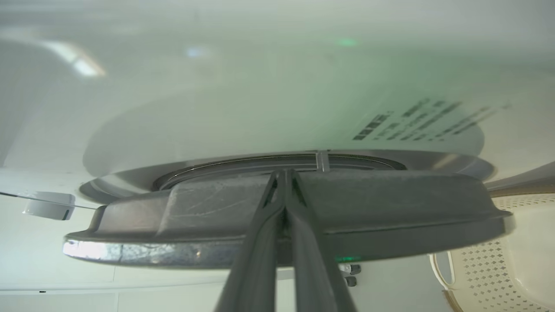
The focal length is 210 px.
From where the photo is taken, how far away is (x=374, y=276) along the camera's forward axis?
80.5cm

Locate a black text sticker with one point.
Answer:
[416,121]

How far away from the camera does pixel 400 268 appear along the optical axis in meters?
0.672

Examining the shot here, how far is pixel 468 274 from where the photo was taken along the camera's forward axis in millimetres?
354

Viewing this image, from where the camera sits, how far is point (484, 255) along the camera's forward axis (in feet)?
1.173

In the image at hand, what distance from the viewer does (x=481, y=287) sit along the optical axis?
346 millimetres

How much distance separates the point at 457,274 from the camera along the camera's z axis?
35.6 centimetres

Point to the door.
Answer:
[390, 208]

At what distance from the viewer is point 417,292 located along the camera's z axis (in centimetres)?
58.1

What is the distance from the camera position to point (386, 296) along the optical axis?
2.346 ft
